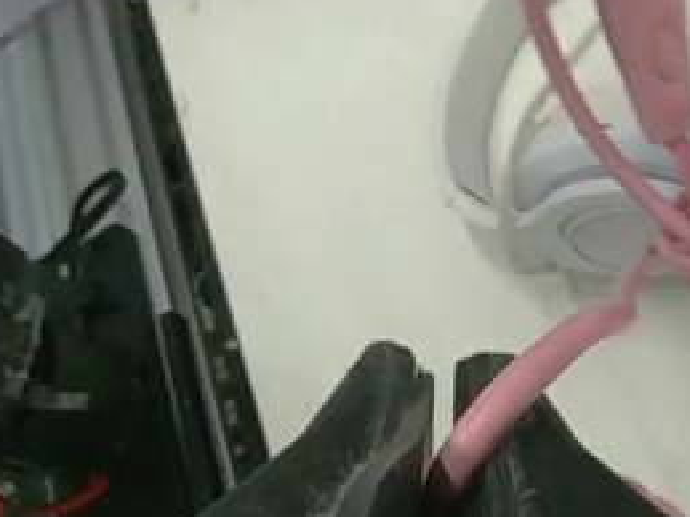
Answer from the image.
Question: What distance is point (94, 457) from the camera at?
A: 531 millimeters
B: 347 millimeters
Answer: A

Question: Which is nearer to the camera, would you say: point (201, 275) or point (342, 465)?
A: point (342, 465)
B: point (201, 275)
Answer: A

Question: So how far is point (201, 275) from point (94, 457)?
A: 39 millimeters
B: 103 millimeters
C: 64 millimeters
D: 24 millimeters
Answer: B

